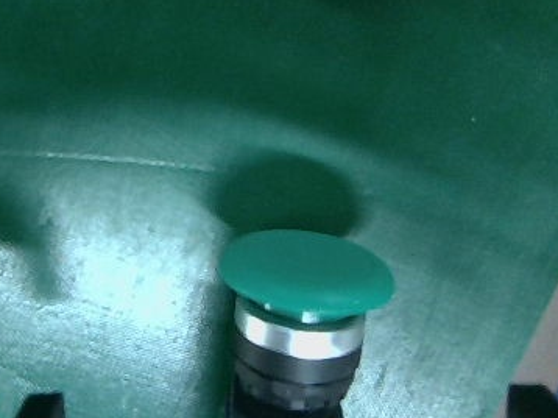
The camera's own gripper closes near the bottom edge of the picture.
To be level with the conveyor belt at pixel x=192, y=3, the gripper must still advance 0.8 cm.
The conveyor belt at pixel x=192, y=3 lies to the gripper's left.
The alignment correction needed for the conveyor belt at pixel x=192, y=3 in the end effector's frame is 1.9 cm left and 8.8 cm up.
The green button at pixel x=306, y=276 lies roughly 2.9 cm from the fingertips.
